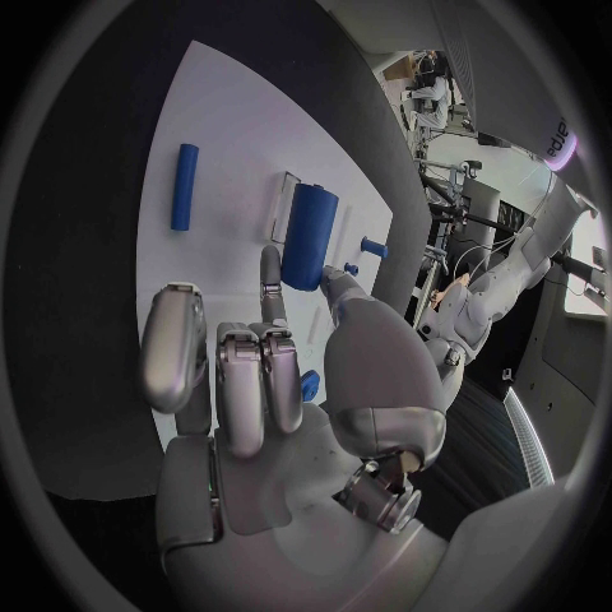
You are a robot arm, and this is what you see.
The z-distance from the camera to the fat blue cylinder located at x=313, y=209 is 11 centimeters.
To fit around the fat blue cylinder located at x=313, y=209, the fingers should spread 3 centimeters.
